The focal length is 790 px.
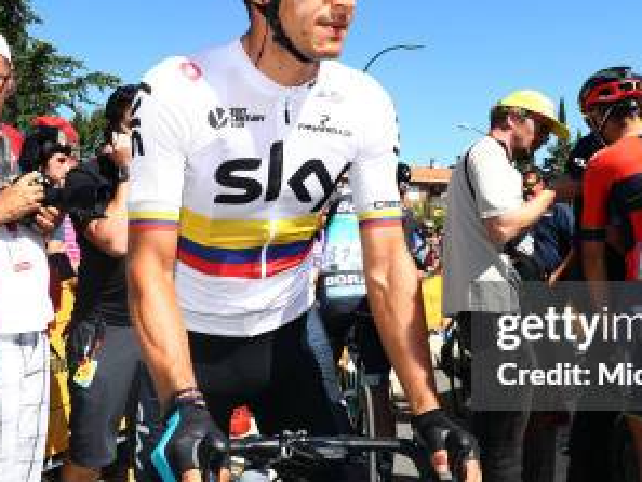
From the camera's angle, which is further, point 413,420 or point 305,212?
point 305,212

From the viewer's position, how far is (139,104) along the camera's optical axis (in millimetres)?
2294

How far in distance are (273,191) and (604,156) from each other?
229 centimetres

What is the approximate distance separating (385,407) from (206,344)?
10.4 feet

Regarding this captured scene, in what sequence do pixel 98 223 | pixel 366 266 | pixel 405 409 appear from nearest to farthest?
pixel 366 266 → pixel 98 223 → pixel 405 409

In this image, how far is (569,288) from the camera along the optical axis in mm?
5193

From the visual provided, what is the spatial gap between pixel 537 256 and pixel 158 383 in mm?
4958

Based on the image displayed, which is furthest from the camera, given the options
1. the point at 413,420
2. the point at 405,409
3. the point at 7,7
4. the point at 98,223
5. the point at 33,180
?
the point at 7,7

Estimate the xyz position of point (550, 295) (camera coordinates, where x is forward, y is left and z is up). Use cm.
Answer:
(518, -152, -35)

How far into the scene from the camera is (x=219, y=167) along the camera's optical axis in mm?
2363

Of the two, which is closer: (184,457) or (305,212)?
(184,457)

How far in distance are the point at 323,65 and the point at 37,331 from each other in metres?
1.75

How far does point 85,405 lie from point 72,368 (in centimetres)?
24

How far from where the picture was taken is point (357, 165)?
257 centimetres

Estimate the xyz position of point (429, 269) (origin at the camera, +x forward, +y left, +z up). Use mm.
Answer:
(13489, -1860, -473)

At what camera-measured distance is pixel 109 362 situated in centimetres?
426

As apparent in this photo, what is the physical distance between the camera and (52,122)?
3830 mm

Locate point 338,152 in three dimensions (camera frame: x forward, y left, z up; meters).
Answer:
(2.50, -0.06, 0.28)

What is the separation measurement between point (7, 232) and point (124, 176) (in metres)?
0.87

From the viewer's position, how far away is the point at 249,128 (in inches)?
93.6

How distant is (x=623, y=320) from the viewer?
13.8 ft

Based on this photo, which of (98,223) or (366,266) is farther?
(98,223)

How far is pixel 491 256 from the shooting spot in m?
4.09
